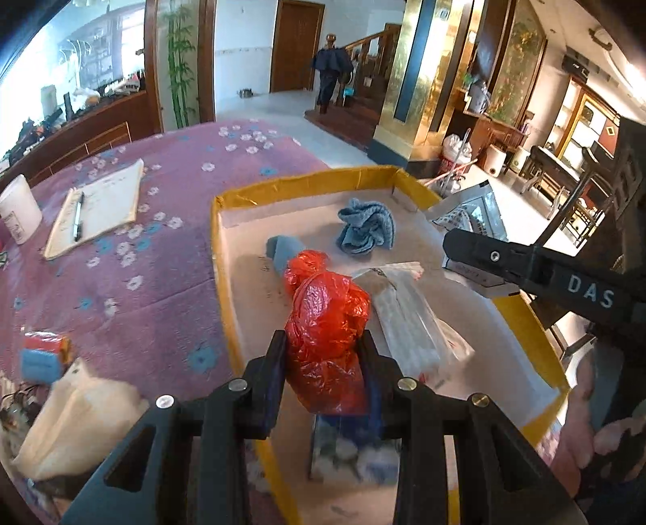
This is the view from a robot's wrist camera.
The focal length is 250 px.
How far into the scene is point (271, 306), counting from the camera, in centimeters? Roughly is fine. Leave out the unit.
20
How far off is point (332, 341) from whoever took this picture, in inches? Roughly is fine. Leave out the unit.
4
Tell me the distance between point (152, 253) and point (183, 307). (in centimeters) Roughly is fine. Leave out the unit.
9
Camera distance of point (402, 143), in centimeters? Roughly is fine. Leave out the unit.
174
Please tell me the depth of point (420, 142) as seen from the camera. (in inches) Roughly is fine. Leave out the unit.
66
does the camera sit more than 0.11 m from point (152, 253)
Yes.
